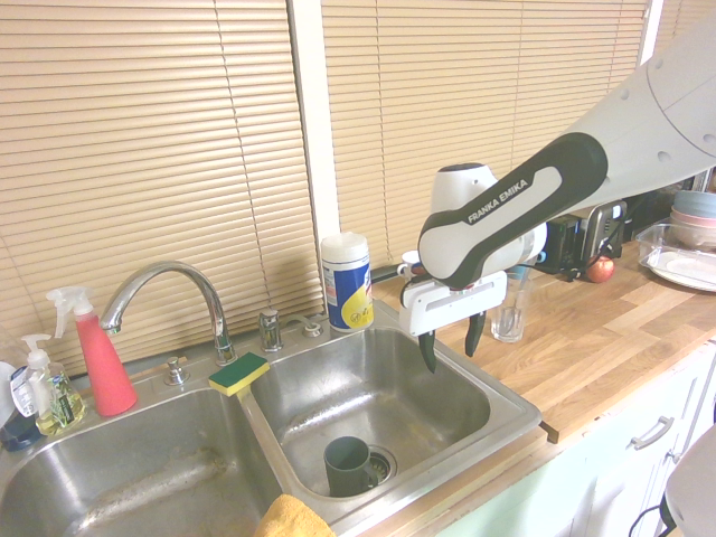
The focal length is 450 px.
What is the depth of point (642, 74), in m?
0.388
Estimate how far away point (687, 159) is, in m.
0.379
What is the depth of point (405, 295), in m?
0.688
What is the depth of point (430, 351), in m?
0.747
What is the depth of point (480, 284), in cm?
73.4
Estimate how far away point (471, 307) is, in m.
0.743
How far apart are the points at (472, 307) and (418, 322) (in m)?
0.107
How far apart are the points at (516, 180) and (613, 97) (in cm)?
10.9
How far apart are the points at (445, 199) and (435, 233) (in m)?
0.111
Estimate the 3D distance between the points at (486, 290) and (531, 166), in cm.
34.1
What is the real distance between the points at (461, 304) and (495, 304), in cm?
7.6
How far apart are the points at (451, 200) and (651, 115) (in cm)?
28.7
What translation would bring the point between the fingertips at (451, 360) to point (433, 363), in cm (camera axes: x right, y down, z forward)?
-3.8, -0.4, -3.6
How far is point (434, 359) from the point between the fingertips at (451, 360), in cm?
5.4
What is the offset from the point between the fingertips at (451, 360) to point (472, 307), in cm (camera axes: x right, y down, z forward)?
2.5, -10.1, -5.2
